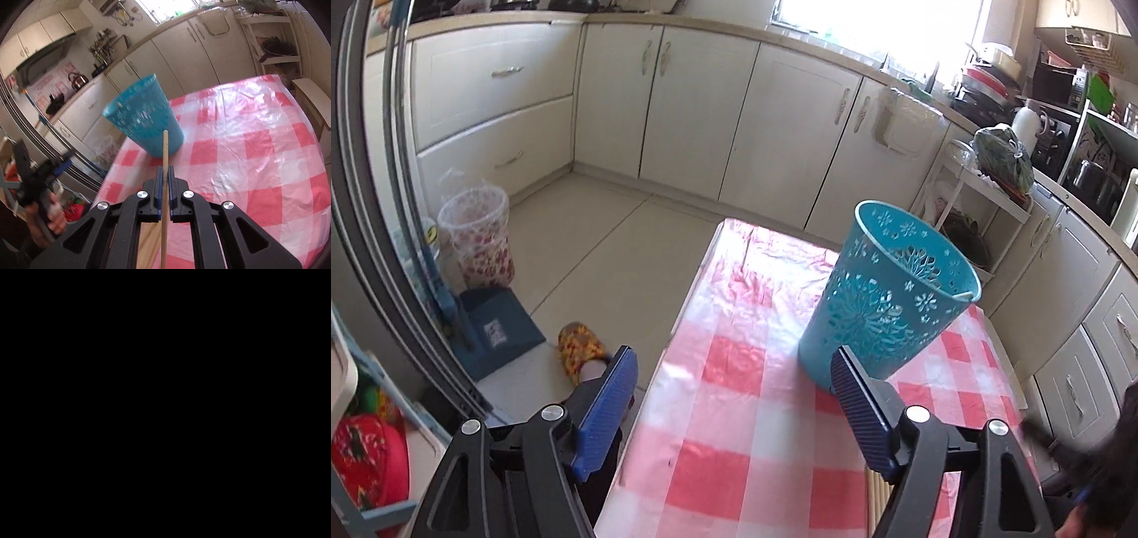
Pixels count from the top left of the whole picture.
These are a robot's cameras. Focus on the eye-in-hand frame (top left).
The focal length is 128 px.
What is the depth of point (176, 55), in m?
0.936
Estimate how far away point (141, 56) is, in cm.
103.2
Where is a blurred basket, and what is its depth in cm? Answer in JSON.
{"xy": [143, 116], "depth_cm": 21.4}
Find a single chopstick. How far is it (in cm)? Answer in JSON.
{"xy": [165, 145], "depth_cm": 15.3}
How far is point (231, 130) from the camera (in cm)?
24.0
